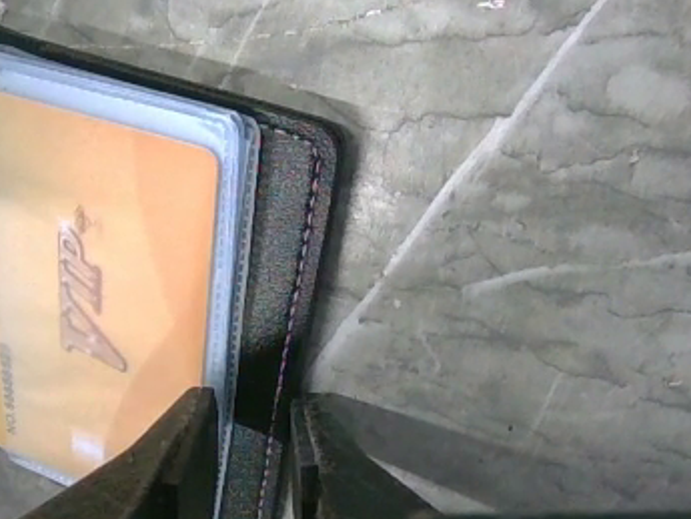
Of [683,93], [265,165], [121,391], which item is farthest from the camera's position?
[121,391]

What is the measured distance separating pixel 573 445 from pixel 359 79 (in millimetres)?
69

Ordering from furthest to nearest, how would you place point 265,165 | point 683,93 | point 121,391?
point 121,391
point 265,165
point 683,93

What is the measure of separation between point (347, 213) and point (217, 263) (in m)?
0.024

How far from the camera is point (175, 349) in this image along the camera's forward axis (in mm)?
146

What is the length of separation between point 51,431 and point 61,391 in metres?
0.013

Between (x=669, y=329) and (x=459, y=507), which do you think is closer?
(x=669, y=329)

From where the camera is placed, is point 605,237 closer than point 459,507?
Yes

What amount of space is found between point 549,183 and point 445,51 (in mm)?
24

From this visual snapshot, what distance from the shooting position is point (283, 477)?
0.515ft

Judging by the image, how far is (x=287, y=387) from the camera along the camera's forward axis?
0.145 m

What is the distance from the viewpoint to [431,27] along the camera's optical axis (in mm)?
117

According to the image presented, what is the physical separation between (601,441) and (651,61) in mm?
59

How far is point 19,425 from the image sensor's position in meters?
0.172

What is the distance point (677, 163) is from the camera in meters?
0.111

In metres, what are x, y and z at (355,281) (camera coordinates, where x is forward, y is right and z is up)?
(0.137, 0.002, -0.004)

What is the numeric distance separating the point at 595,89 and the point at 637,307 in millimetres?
33

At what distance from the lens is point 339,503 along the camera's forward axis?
8.8cm

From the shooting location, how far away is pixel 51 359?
6.31 inches

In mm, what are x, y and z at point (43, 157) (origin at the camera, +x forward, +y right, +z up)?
(141, -55, 19)

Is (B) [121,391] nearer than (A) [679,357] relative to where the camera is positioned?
No

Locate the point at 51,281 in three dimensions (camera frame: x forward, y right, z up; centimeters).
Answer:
(15.2, -5.8, -0.4)

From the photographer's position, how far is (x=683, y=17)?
105 mm
